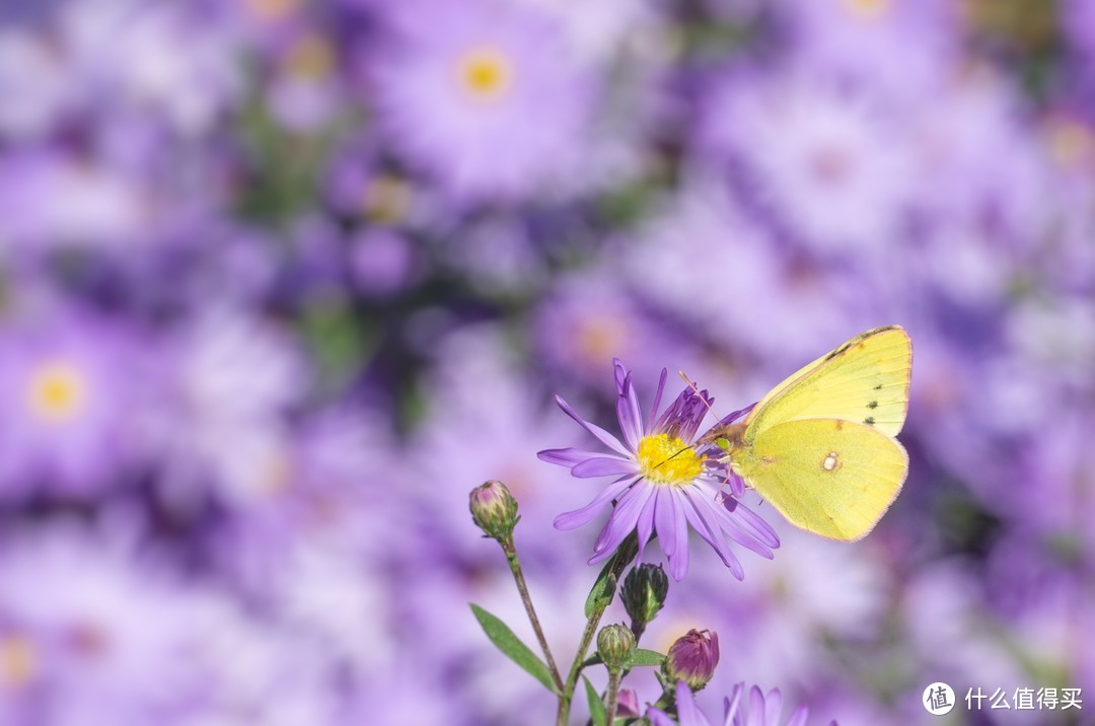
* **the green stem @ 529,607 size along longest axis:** 1.8 cm
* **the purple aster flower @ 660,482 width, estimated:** 3.2 cm
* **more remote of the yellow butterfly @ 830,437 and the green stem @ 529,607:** the yellow butterfly
